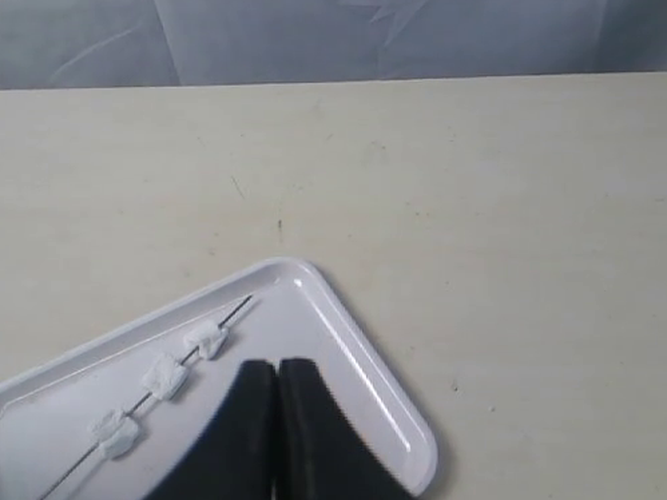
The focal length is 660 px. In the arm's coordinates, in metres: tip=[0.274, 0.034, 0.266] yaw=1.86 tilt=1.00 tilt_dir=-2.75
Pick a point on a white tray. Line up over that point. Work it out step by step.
White tray: at (23, 432)
Going straight down, the gripper lands: below the image
Offset right in the image ~ -0.207 m
Offset up in the image ~ 0.105 m
Image right, in the arm's axes = (cos(yaw), sin(yaw)) = (cos(1.86), sin(1.86)) = (-0.285, 0.958)
Image up, in the arm's axes = (-sin(yaw), cos(yaw)) = (-0.958, -0.285)
Move = offset right * image right + offset up * image up = -0.207 * (-0.285, 0.958) + 0.105 * (-0.958, -0.285) = (-0.042, -0.228) m
Target = tip + move = (0.274, 0.034) + (-0.042, -0.228) = (0.232, -0.194) m
Length of the move = sqrt((-0.042)**2 + (-0.228)**2) = 0.232 m
Lined up already (within 0.02 m)? 0.232 >= 0.02, so no
